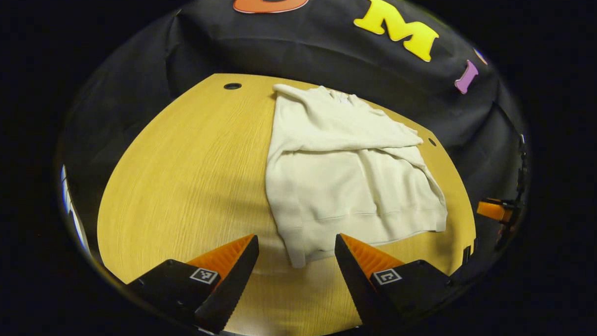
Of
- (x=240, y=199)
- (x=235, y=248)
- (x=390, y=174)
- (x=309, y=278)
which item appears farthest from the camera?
(x=390, y=174)

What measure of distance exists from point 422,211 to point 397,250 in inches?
5.23

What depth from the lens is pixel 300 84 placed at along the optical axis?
51.8cm

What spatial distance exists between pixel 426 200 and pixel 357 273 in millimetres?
330

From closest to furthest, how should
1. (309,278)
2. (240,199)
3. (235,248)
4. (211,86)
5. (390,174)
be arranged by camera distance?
(235,248)
(309,278)
(240,199)
(390,174)
(211,86)

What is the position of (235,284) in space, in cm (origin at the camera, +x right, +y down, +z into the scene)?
(-4.1, 8.4, 6.8)

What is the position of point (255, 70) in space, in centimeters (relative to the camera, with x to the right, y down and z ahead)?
(-17.6, -45.4, 51.1)

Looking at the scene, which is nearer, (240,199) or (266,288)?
(266,288)

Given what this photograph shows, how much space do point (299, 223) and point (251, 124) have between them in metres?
0.25

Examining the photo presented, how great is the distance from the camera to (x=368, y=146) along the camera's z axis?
0.31 meters

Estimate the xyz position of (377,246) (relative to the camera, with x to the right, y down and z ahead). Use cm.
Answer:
(12.4, 13.9, 19.4)

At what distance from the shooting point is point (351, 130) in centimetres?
33.1

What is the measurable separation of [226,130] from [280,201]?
0.654 feet

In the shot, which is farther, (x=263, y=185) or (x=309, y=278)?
(x=263, y=185)

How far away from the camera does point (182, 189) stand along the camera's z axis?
0.19m

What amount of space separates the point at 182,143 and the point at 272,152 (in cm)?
18.7

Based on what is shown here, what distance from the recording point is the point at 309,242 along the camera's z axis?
18.3 centimetres

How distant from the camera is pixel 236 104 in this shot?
36.2 centimetres

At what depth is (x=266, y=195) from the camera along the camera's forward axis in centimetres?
22.0

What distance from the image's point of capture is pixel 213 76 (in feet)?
1.52

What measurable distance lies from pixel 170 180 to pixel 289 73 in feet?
1.95

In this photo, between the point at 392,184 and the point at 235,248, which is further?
the point at 392,184

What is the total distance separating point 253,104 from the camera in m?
0.37
